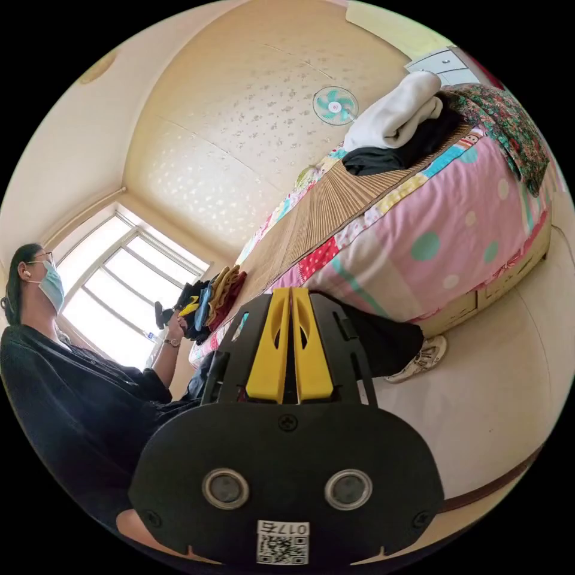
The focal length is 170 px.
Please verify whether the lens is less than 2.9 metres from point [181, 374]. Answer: yes
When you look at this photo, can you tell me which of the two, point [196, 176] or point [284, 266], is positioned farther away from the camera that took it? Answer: point [196, 176]
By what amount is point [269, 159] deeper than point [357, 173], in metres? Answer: 1.00 metres
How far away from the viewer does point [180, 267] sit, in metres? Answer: 2.17 metres
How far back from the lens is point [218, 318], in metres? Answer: 0.82 metres
